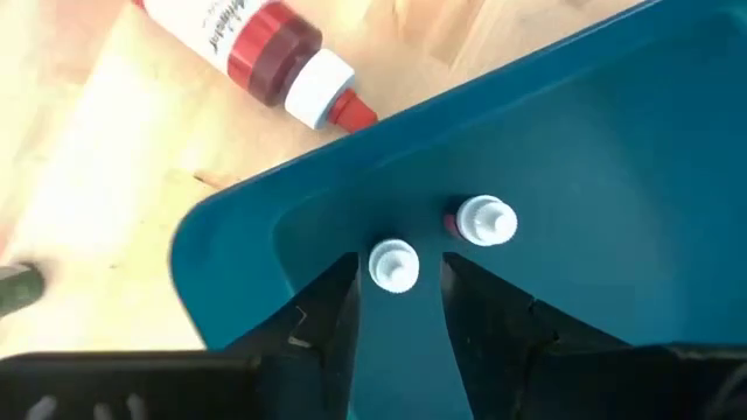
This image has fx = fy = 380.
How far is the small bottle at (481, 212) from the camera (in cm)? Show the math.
Physical span ≈ 1.8 cm
Endpoints: (481, 195), (481, 245)
Span in the image = 245 − 195 = 50 px
Depth = focal length × physical span ÷ span in the image = 380 × 1.8 ÷ 50 = 13.7 cm
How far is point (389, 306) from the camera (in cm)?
16.8
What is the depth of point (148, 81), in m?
0.158
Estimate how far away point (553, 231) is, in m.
0.169
